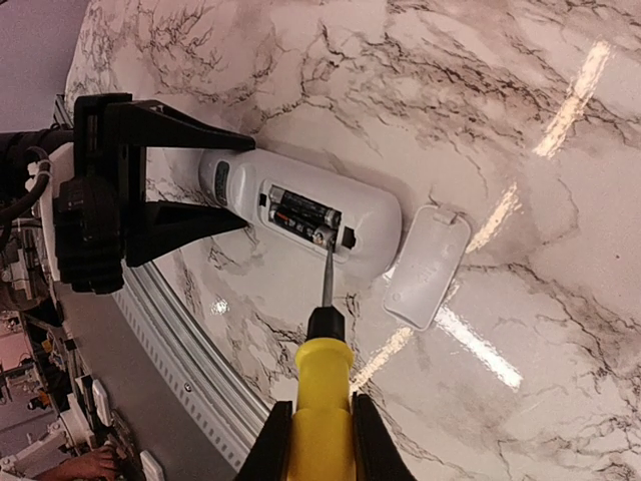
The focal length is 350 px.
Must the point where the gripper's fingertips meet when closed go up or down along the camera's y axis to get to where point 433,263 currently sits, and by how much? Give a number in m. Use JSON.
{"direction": "up", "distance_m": 0.040}

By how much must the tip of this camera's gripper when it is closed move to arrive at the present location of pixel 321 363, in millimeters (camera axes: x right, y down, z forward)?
(0, -15, 3)

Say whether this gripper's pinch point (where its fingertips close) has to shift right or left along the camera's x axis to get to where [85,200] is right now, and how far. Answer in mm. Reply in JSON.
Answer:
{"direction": "left", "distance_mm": 82}

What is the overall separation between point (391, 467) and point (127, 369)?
0.497m

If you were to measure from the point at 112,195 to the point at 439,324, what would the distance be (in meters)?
0.155

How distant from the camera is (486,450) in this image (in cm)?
15.0

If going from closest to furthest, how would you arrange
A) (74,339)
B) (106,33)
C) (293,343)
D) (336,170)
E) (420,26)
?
(420,26), (336,170), (293,343), (106,33), (74,339)

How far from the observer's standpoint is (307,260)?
20.2 cm

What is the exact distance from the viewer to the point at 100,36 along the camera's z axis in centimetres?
36.1

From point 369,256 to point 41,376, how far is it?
3.325 meters

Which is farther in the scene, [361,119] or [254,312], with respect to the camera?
[254,312]

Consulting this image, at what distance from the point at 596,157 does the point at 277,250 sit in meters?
0.180

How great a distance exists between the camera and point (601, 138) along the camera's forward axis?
4.03 inches

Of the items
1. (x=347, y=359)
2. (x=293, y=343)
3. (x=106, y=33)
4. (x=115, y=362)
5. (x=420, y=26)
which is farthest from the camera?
(x=115, y=362)

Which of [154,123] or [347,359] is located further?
[154,123]

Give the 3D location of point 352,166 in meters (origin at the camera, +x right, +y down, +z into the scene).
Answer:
(0.020, -0.037, 0.175)

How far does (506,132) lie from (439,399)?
138 mm

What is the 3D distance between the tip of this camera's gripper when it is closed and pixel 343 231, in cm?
8.5

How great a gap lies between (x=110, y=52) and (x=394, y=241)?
0.416m

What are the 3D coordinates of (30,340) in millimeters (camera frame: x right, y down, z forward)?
(-2828, 1022, 2556)

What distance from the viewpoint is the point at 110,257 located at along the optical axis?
103 millimetres

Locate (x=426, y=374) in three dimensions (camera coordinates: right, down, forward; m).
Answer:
(0.060, 0.072, 0.167)

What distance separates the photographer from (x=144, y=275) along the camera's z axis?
0.339 meters

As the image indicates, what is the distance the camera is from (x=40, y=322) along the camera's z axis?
8.581 ft

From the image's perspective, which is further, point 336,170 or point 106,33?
point 106,33

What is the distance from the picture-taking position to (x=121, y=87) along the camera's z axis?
1.064ft

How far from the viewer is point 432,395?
0.545 feet
